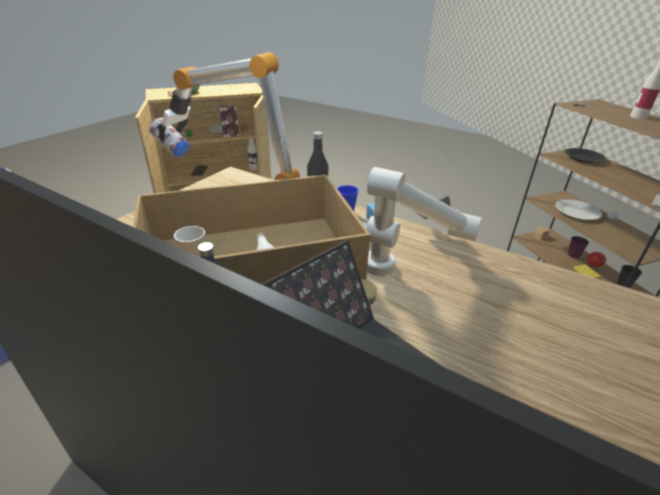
Where along the depth axis is the jar at 170,139, counting from the camera? No need to be exact.
Looking through the camera, the jar at 170,139 is about 5 feet away.
State how much farther from the camera point 172,131 is than point 150,216. No need to be exact.
Point 172,131 sits deeper in the scene than point 150,216, by 1 foot.
Point 172,131 to the cup at 190,236, how far? No need to be exact.
As the crow flies, point 172,131 to the cup at 190,236 is 2 feet.
Check if point 127,260 is closer to camera than the cup at 190,236.
Yes
